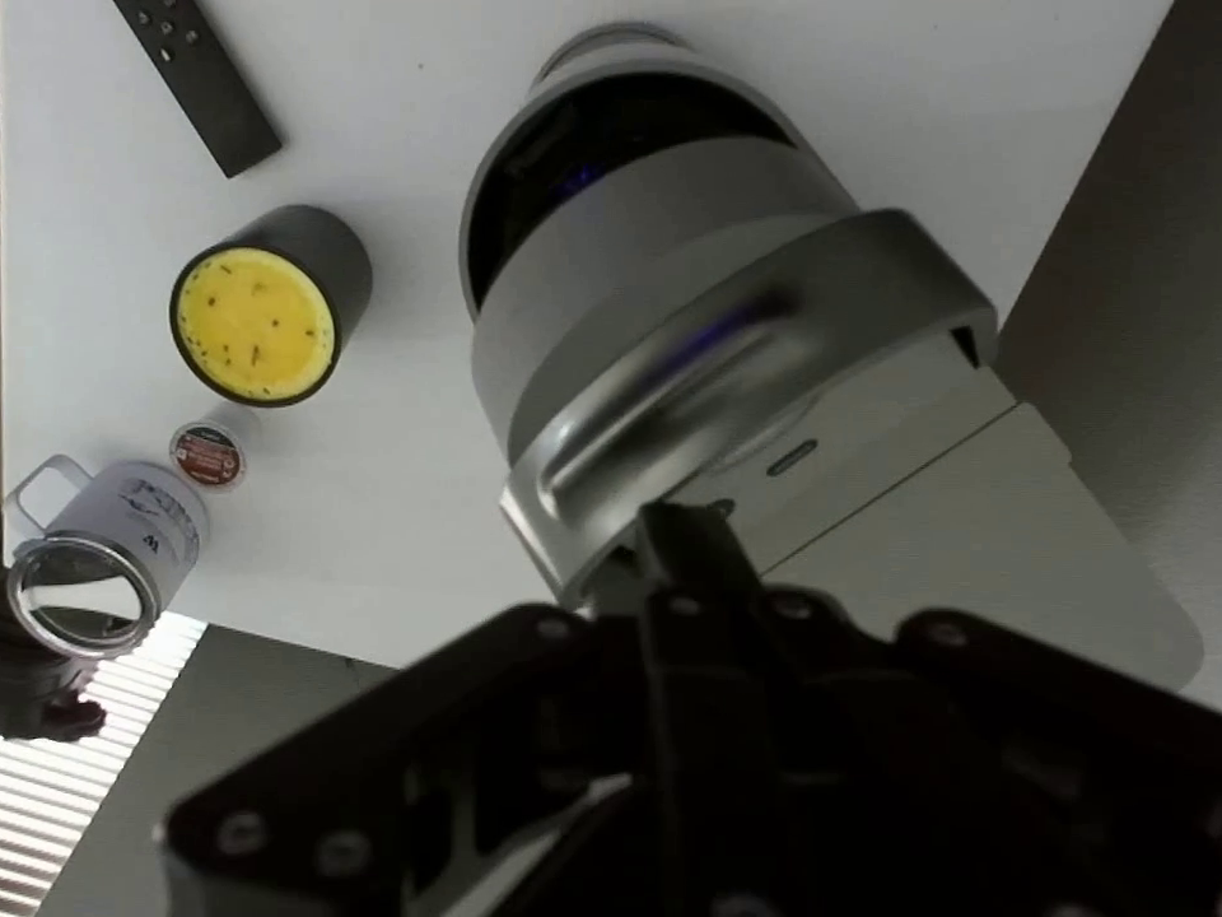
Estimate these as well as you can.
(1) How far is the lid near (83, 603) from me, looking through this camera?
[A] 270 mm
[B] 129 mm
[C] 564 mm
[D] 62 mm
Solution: [C]
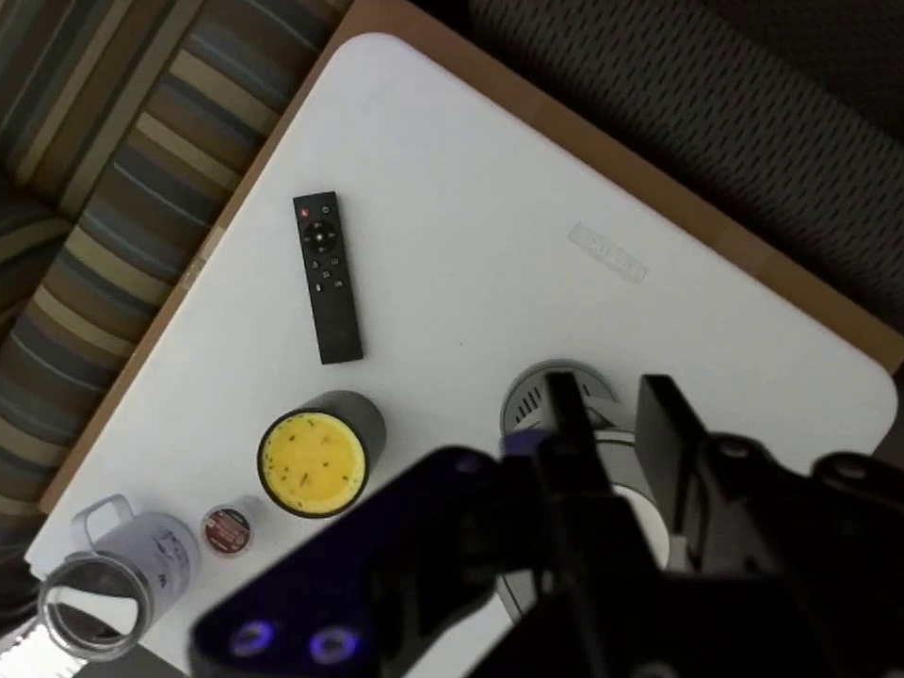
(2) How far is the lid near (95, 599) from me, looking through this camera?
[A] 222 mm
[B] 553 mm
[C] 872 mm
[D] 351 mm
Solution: [B]
